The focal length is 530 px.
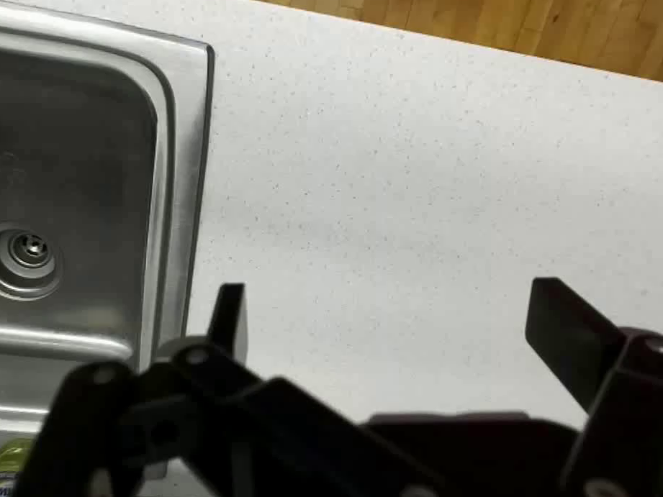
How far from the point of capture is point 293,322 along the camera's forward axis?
0.620 meters

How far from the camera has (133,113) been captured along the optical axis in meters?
0.588

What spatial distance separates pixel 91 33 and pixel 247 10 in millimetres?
141

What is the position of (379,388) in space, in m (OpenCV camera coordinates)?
(0.061, 0.180, 0.683)

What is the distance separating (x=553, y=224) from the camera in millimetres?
614

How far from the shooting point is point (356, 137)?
0.536 metres

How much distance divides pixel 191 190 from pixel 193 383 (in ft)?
1.444

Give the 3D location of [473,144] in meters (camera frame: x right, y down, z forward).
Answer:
(0.145, -0.107, 0.560)

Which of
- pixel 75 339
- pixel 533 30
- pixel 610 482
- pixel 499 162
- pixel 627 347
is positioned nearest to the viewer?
pixel 610 482

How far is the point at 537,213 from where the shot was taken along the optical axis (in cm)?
60.5

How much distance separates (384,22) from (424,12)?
0.108 metres

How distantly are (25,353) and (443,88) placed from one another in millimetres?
657

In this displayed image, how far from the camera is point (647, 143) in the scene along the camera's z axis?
1.929 ft

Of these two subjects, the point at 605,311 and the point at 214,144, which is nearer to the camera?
the point at 214,144

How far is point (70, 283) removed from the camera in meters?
0.704

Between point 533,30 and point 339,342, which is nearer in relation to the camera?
point 339,342

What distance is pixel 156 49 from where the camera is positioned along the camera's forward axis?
465mm

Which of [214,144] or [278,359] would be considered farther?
[278,359]

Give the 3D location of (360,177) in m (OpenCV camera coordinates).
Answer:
(0.029, -0.074, 0.554)

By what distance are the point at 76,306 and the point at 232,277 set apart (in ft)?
0.957

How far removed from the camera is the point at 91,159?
2.048 feet

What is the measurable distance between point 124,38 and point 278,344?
0.369 meters

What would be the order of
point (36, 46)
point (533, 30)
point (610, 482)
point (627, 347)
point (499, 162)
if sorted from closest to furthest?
point (610, 482), point (627, 347), point (36, 46), point (499, 162), point (533, 30)
